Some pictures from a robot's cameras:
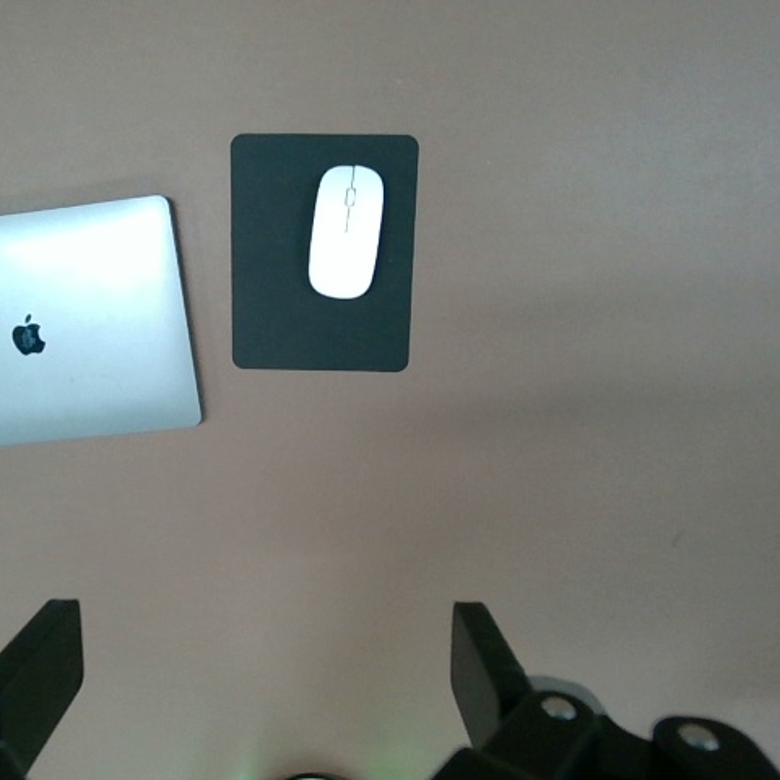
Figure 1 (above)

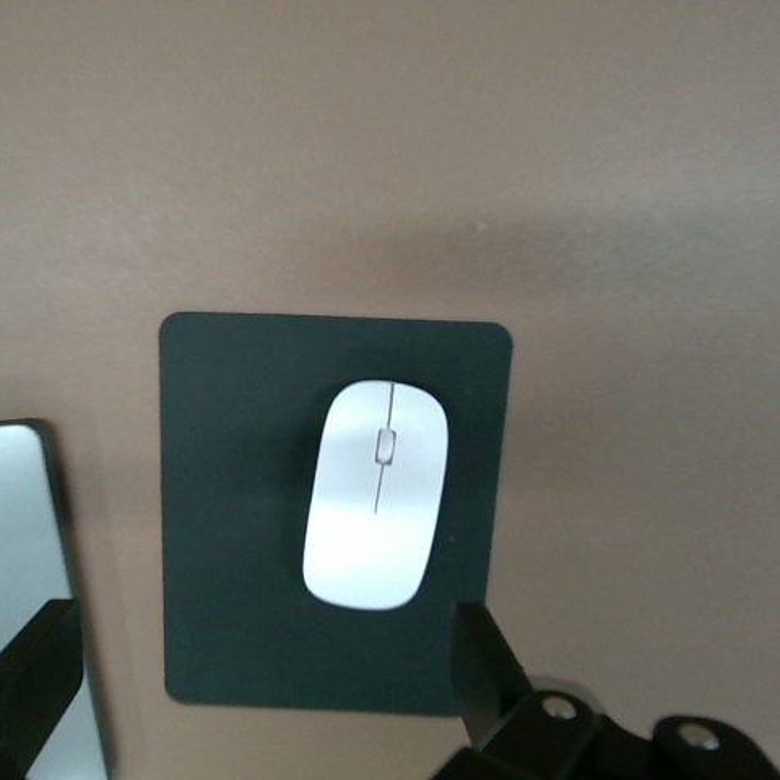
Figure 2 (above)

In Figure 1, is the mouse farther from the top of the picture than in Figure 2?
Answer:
No.
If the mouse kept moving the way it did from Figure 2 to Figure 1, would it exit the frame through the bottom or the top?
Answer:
The top.
